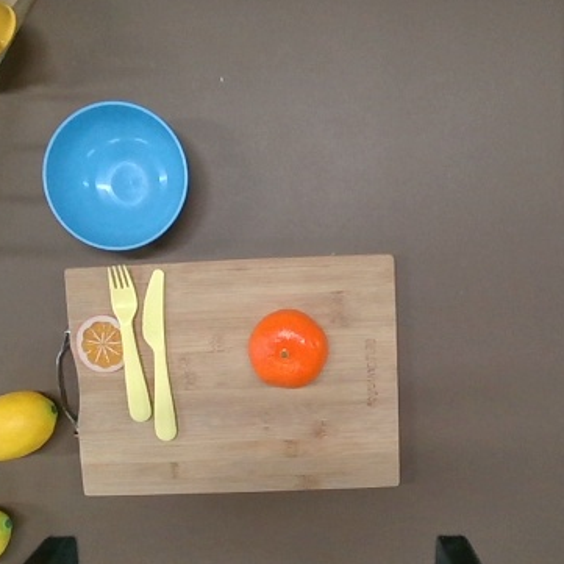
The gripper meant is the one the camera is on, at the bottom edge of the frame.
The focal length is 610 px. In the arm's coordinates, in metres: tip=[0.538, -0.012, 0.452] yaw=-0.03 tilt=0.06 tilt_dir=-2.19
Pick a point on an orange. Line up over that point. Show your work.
Orange: at (286, 349)
Going straight down, the gripper lands at: (300, 327)
Error right in the image ≈ -0.013 m
Error up in the image ≈ -0.018 m
Image right, in the arm's axes = (cos(yaw), sin(yaw)) = (cos(-0.03), sin(-0.03)) = (1.000, -0.030)
Image up, in the arm's axes = (-sin(yaw), cos(yaw)) = (0.030, 1.000)
Move = error right × image right + error up × image up = -0.013 × (1.000, -0.030) + (-0.018) × (0.030, 1.000) = (-0.014, -0.018) m
Goal = tip + move = (0.538, -0.012) + (-0.014, -0.018) = (0.524, -0.030) m
Length of the move = √((-0.014)² + (-0.018)²) = 0.023 m
Already lined up (within 0.02 m)? 0.023 ≥ 0.02, so no
